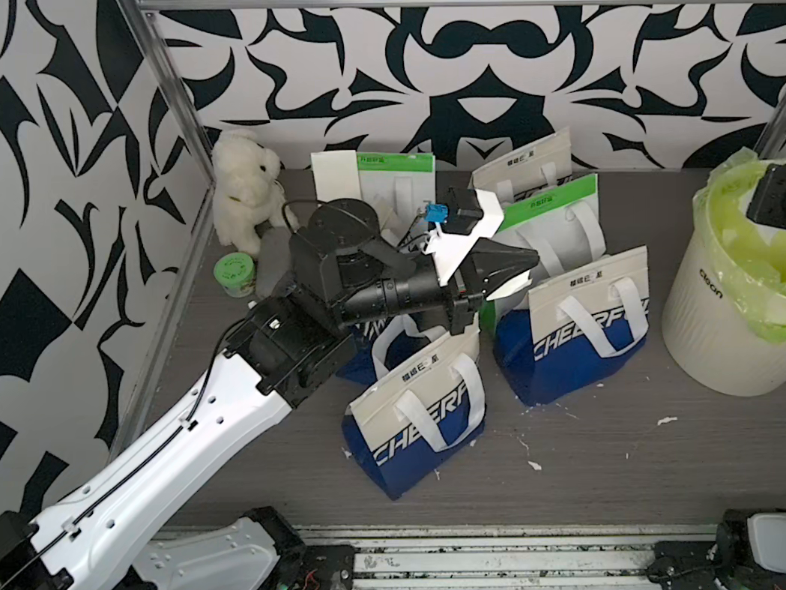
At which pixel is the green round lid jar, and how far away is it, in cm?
(235, 275), 100.8 cm
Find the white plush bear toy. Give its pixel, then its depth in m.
(249, 191), 0.975 m
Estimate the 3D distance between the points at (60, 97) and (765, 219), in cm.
93.6
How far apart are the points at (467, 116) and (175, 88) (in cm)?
57.1
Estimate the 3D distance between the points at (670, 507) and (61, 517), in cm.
74.4
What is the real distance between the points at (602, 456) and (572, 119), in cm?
67.1
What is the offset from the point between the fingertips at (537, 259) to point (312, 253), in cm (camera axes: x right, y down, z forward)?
-19.1, -1.1, -12.9
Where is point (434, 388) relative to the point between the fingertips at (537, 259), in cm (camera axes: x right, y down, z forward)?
-11.0, 16.6, 13.3
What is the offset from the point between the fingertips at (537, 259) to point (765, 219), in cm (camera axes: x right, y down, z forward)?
24.8, -4.1, 3.8
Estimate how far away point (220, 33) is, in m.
1.03
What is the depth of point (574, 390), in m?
0.88
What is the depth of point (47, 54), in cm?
78.9
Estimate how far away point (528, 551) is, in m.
0.78
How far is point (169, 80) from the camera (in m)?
1.08
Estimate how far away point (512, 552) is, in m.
0.78
